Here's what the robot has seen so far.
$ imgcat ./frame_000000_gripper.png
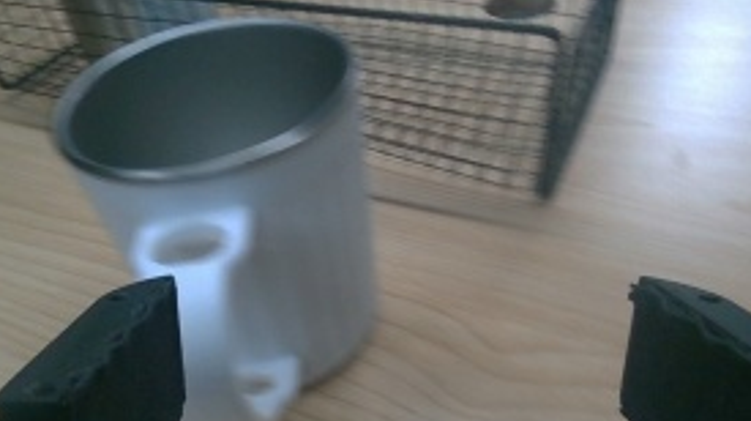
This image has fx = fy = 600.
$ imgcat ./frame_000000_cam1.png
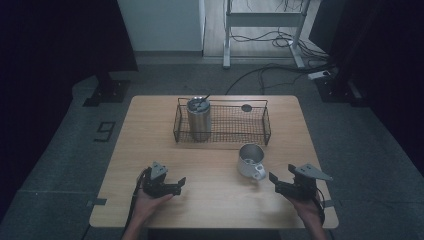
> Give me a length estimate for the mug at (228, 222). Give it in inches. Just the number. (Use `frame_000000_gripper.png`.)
5
